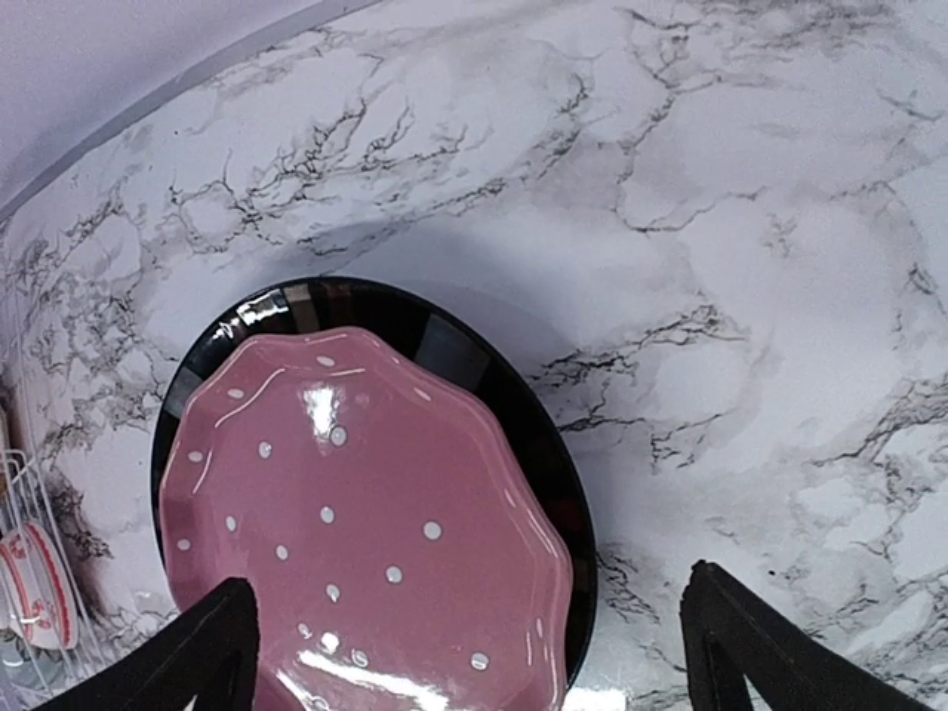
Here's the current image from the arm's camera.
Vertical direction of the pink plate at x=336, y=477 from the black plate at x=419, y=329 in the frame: down
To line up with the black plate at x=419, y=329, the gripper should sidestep left.
